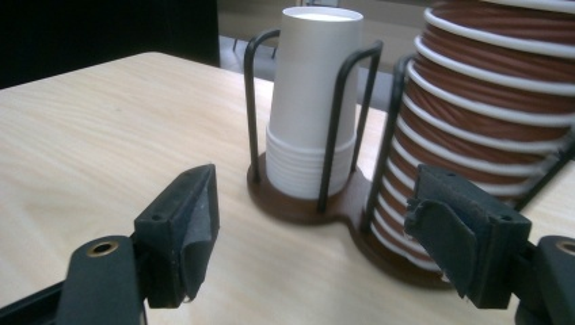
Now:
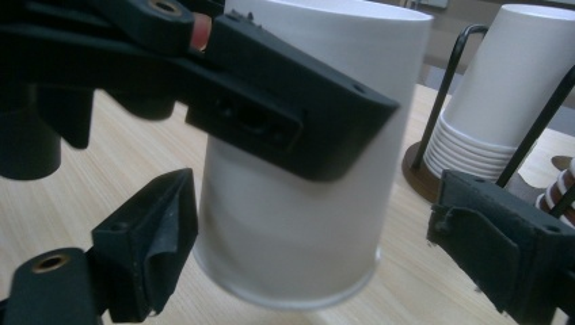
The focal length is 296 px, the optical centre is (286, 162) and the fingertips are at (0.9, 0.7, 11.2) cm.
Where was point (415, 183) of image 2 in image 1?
[258, 198]
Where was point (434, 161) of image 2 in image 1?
[272, 174]
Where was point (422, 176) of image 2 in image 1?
[265, 191]
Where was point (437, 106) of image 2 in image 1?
[250, 113]
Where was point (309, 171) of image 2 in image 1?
out of view
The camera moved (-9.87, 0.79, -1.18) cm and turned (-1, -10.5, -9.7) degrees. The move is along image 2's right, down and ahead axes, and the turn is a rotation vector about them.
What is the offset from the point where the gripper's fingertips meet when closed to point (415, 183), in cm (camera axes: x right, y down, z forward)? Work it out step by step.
Same point in image 1: (258, 198)
Lens distortion: small
Without the rotation = (258, 198) rotated by (1, 10.5, 9.7) degrees = (307, 192)
Disparity in x = 307 - 415 = -108 px
Pixels from centre = 307 - 286 = 21 px
Depth = (focal length × move right - pixels from centre × move ahead) / disparity = (296 × (-9.87) - 21 × (-1.18)) / (-108) = (-2921.52 - (-24.78)) / (-108) = -2896.74 / (-108) = 26.8 cm
Right of the camera = (x - centre x) × depth / focal length = (415 - 286) × 26.8 / 296 = 11.7 cm
Down from the camera = (y - centre y) × depth / focal length = (183 - 162) × 26.8 / 296 = 1.9 cm
Offset = (right, down, depth) - fingertips = (11.7, 1.9, 26.8) - (0.9, 0.7, 11.2) = (10.8, 1.2, 15.6) cm
Would the fingertips close on that exact spot? no
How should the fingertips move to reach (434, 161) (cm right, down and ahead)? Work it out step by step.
Same point in image 1: (272, 174)
Lens distortion: small
Without the rotation = (272, 174) rotated by (1, 10.5, 9.7) degrees = (325, 171)
Disparity in x = 325 - 434 = -109 px
Pixels from centre = 325 - 286 = 39 px
Depth = (focal length × move right - pixels from centre × move ahead) / disparity = (296 × (-9.87) - 39 × (-1.18)) / (-109) = (-2921.52 - (-46.02)) / (-109) = -2875.5 / (-109) = 26.4 cm
Right of the camera = (x - centre x) × depth / focal length = (434 - 286) × 26.4 / 296 = 13.2 cm
Down from the camera = (y - centre y) × depth / focal length = (161 - 162) × 26.4 / 296 = -0.1 cm
Offset = (right, down, depth) - fingertips = (13.2, -0.1, 26.4) - (0.9, 0.7, 11.2) = (12.3, -0.8, 15.2) cm
Would the fingertips close on that exact spot? no
